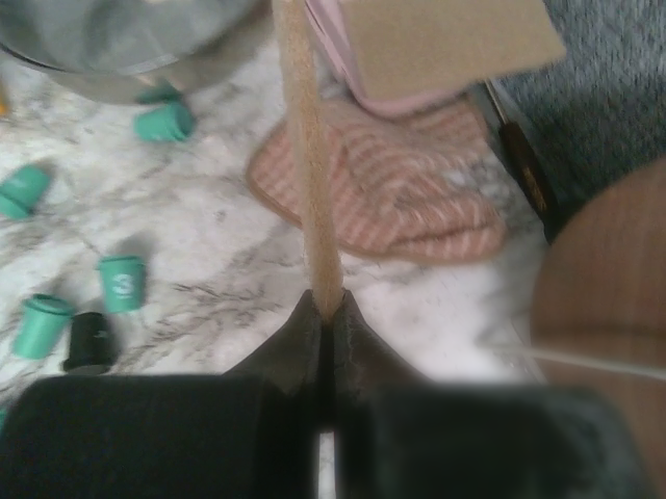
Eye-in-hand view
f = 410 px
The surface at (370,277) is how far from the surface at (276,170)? 4.9 inches
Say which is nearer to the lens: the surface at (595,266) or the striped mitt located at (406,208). the surface at (595,266)
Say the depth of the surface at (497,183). 13.8 inches
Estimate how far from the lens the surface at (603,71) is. 12.7 inches
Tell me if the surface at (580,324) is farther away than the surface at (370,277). no
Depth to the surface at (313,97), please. 4.6 inches
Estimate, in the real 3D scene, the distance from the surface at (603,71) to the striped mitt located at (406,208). 7.9 inches
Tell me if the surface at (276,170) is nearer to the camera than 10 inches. no
